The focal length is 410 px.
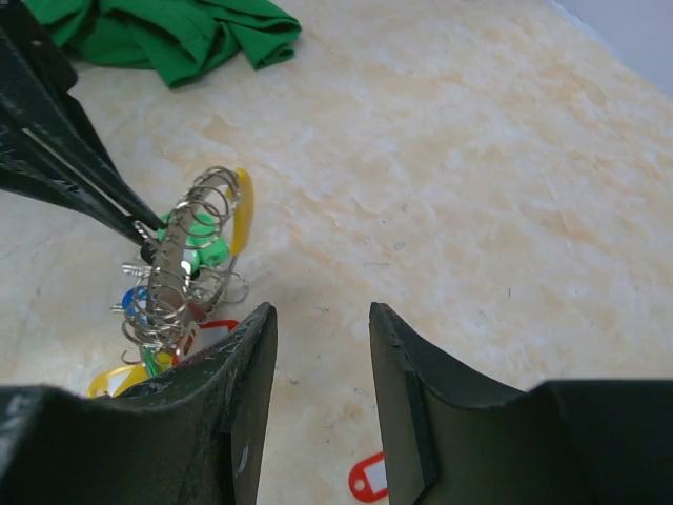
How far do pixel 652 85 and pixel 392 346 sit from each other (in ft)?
1.800

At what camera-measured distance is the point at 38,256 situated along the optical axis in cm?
29.1

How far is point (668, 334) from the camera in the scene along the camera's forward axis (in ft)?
1.020

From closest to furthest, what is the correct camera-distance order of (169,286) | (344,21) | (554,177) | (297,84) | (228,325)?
(169,286), (228,325), (554,177), (297,84), (344,21)

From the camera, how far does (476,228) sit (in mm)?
341

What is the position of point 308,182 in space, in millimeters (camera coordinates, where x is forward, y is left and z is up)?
(347, 23, 62)

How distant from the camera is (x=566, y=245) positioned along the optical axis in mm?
342

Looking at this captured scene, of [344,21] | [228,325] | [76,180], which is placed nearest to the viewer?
[76,180]

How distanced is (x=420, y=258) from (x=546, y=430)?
28.9 cm

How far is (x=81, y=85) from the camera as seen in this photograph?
0.374m

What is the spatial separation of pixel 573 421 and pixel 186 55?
0.423 m

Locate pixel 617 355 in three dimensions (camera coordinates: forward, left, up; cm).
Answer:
(29.8, -20.6, -7.3)

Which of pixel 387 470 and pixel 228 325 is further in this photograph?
pixel 228 325

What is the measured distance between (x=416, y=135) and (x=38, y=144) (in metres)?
0.318

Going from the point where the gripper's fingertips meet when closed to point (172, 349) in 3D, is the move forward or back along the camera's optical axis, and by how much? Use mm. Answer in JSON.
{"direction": "forward", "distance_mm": 52}

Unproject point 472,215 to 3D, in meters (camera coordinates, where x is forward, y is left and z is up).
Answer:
(0.348, -0.115, 0.034)

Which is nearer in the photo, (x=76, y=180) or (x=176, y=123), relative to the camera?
(x=76, y=180)

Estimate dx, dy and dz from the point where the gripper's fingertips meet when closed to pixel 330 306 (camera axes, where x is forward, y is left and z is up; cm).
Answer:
(14.6, 0.0, -1.6)

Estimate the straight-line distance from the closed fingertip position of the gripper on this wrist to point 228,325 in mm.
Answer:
150

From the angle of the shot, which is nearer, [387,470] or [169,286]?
[387,470]

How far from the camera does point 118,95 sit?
374 millimetres

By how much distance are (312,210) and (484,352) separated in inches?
6.58

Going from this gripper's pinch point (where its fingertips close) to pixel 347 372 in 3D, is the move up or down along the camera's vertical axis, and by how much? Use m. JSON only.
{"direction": "down", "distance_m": 0.057}

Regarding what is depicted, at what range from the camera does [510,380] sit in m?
0.281

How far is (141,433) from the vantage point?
0.046 meters

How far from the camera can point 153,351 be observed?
0.652ft

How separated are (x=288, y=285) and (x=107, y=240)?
138 millimetres
